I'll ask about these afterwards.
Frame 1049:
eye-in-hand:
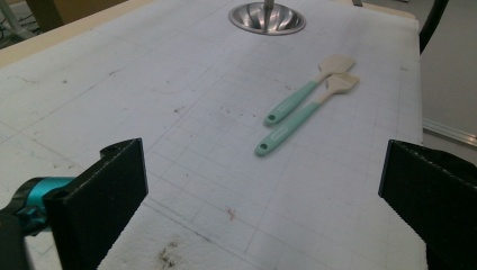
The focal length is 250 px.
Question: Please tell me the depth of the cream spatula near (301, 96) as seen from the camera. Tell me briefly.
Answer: Close to 304 millimetres.

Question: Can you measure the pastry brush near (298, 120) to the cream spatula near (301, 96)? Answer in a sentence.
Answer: I get 48 millimetres.

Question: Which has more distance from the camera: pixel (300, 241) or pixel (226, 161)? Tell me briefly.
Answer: Looks like pixel (226, 161).

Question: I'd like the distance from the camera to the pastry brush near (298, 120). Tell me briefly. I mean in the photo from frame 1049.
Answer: Around 271 millimetres.

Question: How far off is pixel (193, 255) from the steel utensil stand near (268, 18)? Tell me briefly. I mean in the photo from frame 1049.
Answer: approx 426 millimetres

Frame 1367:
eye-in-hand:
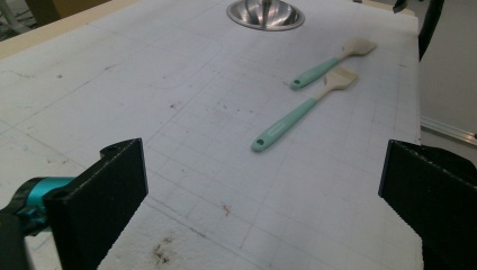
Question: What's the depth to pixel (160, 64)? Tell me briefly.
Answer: About 331 millimetres from the camera.

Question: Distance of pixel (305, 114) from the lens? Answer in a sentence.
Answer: The depth is 279 millimetres.

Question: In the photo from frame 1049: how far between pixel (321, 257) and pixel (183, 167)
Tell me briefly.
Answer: Around 137 millimetres, point to point.

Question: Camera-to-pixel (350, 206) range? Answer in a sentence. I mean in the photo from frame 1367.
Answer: That's 204 millimetres.

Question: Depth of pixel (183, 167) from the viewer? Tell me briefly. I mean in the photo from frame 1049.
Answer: Maybe 227 millimetres.

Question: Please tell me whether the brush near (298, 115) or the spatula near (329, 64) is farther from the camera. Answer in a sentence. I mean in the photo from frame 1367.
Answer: The spatula is more distant.

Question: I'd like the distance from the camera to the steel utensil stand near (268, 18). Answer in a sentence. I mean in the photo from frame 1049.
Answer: That's 458 millimetres.

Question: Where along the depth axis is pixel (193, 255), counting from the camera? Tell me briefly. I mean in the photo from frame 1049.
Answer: Around 174 millimetres.

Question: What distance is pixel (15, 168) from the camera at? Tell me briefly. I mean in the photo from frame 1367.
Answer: Approximately 209 millimetres.

